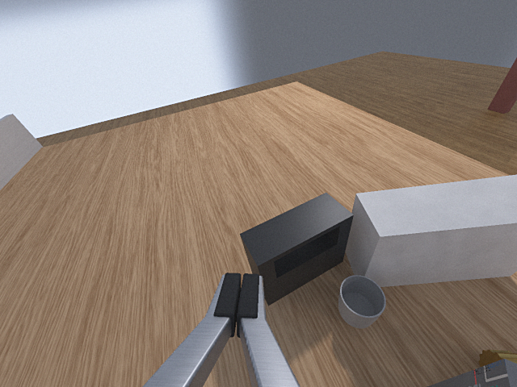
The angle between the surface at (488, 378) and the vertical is 0°.
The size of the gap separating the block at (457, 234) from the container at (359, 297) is 0.5 cm.
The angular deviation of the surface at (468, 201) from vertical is 90°.
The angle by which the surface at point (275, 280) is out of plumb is 1°.
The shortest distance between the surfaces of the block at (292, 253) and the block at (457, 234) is 0.9 cm.
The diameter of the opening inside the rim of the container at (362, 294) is 4.3 cm.
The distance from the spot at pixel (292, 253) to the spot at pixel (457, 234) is 16.7 cm.
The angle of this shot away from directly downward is 49°.
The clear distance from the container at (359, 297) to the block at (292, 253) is 3.5 cm.
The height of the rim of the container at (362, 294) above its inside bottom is 4.0 cm.
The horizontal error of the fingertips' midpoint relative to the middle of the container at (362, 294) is 11.5 cm.
